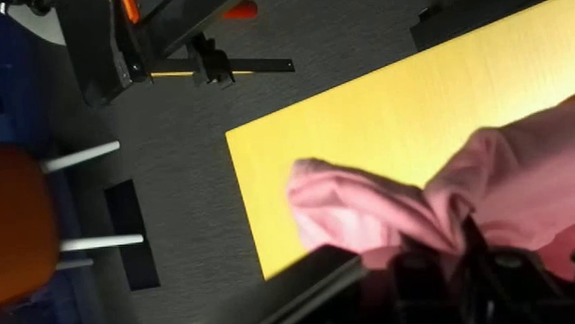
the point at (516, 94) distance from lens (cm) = 56.0
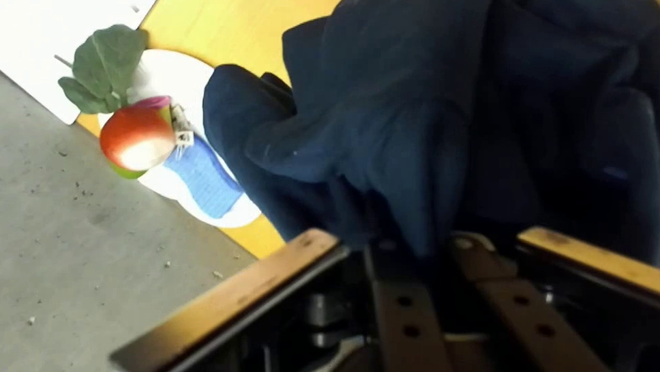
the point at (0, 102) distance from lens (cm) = 65.0
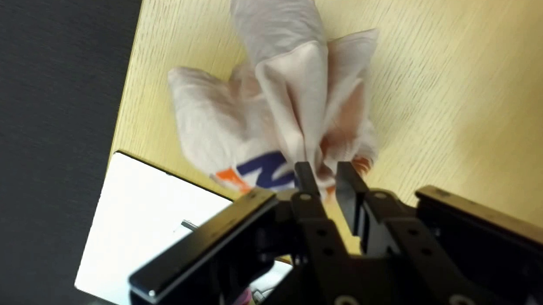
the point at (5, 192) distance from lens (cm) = 148.9
